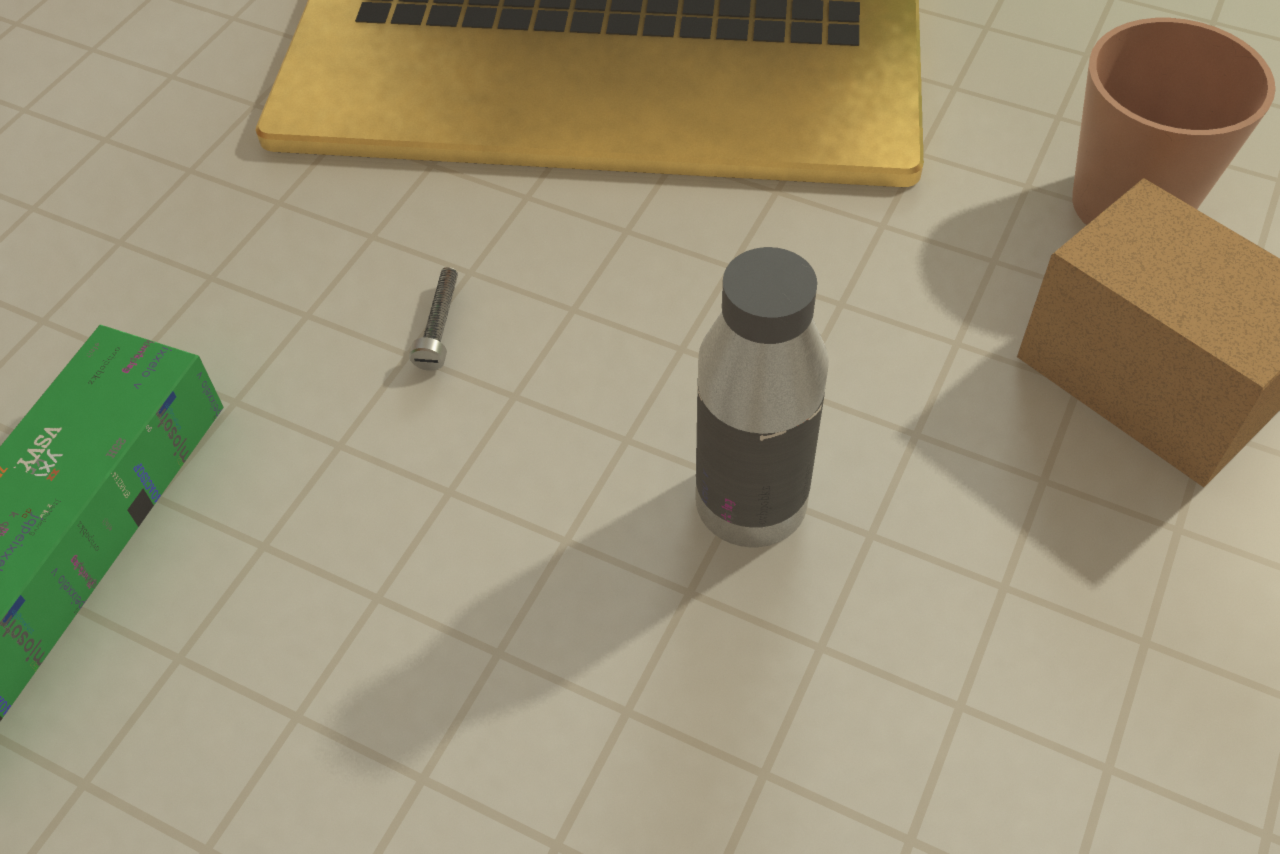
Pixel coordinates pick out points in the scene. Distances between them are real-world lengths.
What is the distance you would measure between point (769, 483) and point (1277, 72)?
15.44 inches

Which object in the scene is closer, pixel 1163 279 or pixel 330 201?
pixel 1163 279

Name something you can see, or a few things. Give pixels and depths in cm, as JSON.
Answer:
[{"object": "cup", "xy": [1170, 93], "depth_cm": 58.5}, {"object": "bolt", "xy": [430, 343], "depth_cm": 54.6}]

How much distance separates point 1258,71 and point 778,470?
283mm

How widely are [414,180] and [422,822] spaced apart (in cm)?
31.6

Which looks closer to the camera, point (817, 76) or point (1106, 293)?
point (1106, 293)

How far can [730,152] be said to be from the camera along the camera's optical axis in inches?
24.17

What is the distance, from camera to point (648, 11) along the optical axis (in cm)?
67.7

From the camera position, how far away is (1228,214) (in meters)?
0.60

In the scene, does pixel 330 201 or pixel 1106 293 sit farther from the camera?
pixel 330 201

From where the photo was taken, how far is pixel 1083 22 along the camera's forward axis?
2.241ft

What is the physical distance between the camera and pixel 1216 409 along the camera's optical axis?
0.48 m

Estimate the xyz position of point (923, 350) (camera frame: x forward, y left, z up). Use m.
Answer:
(0.556, -0.122, 0.033)

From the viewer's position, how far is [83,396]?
0.51 m

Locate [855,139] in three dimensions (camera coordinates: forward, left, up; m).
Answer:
(0.617, -0.103, 0.138)

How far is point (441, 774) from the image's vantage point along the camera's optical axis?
0.45m

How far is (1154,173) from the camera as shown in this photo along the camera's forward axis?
545mm

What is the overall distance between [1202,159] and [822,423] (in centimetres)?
19.2
